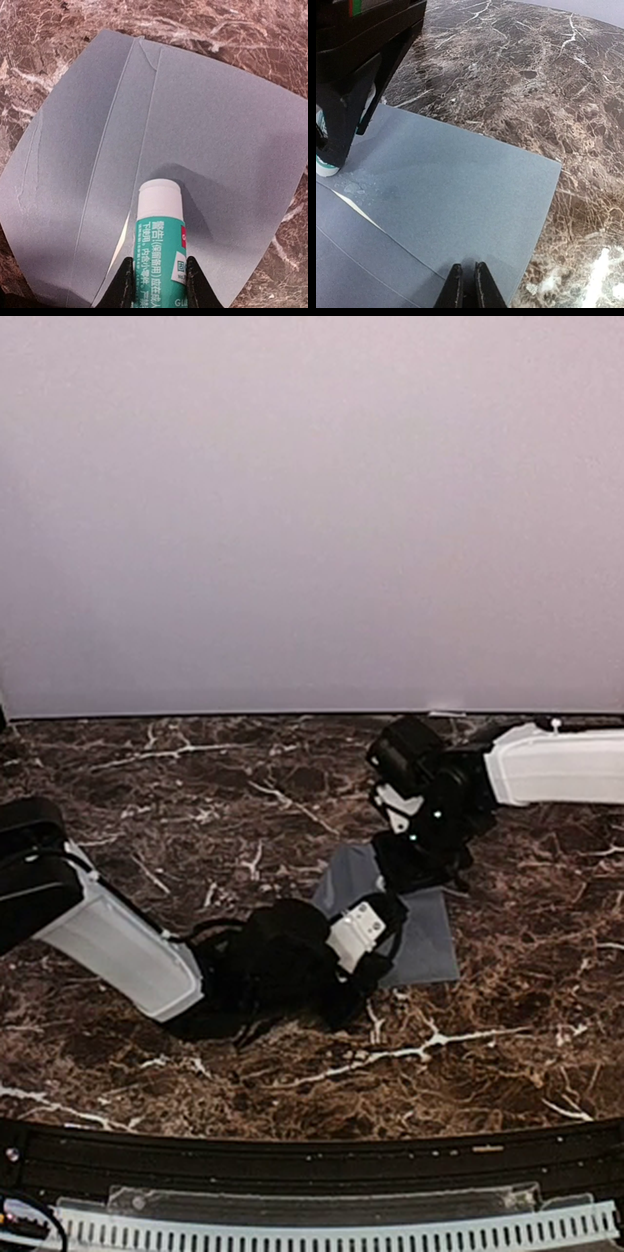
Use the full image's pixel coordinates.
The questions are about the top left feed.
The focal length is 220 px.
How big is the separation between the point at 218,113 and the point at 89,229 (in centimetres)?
9.9

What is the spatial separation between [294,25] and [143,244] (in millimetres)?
139

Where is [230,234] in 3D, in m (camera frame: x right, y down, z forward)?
(0.042, 0.045, 0.113)

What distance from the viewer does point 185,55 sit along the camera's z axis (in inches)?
4.12

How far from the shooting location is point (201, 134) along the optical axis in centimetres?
10.9

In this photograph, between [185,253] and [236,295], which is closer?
[185,253]

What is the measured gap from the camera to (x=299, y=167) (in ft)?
0.34

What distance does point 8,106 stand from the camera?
0.12 metres

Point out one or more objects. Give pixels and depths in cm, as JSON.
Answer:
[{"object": "envelope", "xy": [229, 134], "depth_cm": 10.7}, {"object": "teal glue stick", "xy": [160, 222], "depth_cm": 8.8}]

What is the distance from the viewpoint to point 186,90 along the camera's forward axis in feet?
0.35

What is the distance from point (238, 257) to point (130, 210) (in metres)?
0.07

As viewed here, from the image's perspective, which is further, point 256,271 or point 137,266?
point 256,271

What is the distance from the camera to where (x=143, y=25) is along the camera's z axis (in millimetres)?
105

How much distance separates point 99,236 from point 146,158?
2.23 inches

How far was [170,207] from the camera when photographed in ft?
0.31

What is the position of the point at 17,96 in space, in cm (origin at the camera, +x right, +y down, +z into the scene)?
(-8.9, -3.7, 12.1)

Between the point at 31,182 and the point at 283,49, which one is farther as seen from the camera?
the point at 31,182

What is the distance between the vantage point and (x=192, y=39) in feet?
0.34
